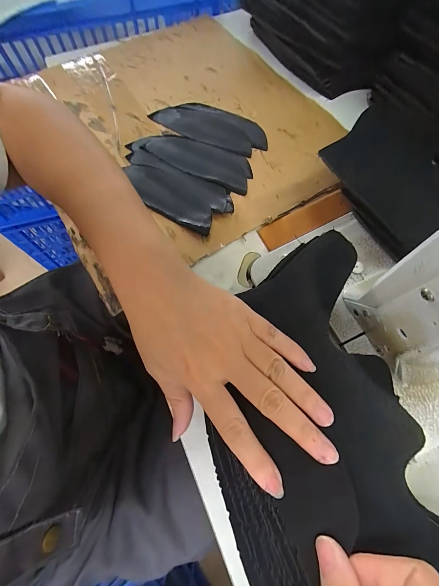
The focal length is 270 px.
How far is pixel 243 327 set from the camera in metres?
0.179

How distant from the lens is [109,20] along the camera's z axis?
1.454 ft

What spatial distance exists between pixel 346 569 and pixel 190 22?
2.113ft

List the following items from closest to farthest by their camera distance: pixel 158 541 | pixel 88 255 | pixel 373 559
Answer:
pixel 373 559 < pixel 88 255 < pixel 158 541

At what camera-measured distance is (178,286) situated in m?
0.176

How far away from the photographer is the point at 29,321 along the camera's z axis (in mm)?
280

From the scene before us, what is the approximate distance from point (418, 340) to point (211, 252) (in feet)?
0.622

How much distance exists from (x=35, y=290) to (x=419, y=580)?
1.604 feet

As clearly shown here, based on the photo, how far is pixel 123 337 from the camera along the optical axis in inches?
17.53

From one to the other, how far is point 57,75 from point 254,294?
1.500 ft

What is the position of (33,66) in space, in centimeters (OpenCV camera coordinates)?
(-32.2, -39.4, 47.3)

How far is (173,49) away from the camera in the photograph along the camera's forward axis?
38.3cm

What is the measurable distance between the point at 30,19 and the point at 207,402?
1.927 ft

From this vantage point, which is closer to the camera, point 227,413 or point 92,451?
point 227,413

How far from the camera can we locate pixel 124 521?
12.22 inches

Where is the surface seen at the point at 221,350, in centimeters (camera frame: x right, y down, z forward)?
(0.1, 3.6, 17.0)

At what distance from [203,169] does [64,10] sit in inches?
14.72

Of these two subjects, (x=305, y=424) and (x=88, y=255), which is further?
(x=88, y=255)

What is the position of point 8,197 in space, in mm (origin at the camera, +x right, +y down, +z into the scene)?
(-526, -237, 677)

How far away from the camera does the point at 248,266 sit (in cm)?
28.5

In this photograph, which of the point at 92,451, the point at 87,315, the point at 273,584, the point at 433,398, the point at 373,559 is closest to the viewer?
the point at 373,559

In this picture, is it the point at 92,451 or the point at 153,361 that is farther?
the point at 92,451

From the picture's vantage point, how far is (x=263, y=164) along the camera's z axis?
0.323 metres
